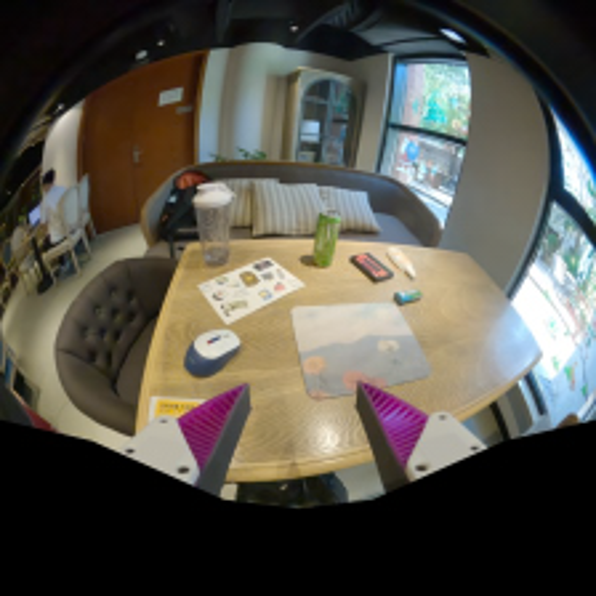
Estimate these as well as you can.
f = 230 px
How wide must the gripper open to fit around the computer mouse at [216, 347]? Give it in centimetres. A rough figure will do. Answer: 7 centimetres
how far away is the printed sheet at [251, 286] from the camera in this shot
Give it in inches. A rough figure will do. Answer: 21 inches
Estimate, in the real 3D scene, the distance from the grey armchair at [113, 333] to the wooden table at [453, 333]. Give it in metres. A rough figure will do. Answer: 1.03 metres
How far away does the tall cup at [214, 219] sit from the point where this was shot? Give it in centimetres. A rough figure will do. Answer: 50 centimetres
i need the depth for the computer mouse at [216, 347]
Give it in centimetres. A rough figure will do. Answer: 37 centimetres
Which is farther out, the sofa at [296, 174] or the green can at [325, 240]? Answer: the sofa
